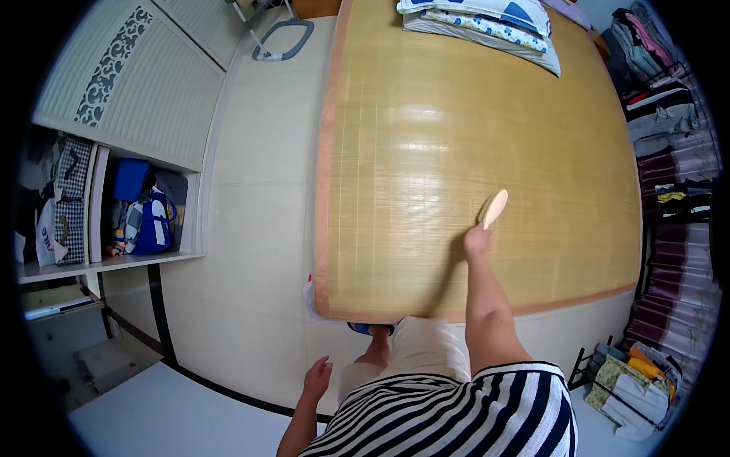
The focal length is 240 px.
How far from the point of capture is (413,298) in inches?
27.03

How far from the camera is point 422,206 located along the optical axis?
27.31 inches

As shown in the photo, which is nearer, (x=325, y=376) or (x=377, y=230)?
(x=325, y=376)

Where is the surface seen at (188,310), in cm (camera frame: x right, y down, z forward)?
(-131.1, 57.7, 122.2)

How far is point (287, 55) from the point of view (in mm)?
1174

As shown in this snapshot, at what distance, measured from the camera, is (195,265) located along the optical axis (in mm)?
1181

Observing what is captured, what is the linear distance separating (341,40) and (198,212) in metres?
1.203

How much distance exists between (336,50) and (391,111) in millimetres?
350

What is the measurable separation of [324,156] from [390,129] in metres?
0.221

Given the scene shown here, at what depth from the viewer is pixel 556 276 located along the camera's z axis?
67.9 centimetres

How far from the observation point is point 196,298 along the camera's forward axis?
1.209m

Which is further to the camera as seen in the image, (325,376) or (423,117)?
(423,117)

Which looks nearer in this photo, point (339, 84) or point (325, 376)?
point (325, 376)

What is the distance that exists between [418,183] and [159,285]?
1.917 meters

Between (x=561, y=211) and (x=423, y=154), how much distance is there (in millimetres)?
576

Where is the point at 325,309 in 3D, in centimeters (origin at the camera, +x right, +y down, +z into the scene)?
(-14.7, 25.2, 70.6)

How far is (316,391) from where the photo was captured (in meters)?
0.460

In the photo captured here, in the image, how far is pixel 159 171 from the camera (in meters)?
0.836

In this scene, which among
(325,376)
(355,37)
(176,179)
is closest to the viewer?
(325,376)

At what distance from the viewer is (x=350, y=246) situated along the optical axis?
693mm

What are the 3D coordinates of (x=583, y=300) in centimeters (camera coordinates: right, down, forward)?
(77.0, 25.6, 56.1)

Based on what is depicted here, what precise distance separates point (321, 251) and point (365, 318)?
25.1cm

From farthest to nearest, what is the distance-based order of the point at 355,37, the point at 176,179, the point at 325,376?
the point at 176,179, the point at 355,37, the point at 325,376
